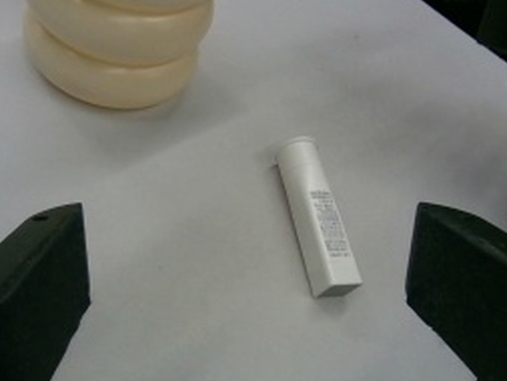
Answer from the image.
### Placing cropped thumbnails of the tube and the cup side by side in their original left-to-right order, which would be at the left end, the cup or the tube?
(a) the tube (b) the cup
b

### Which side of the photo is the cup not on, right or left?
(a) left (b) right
b

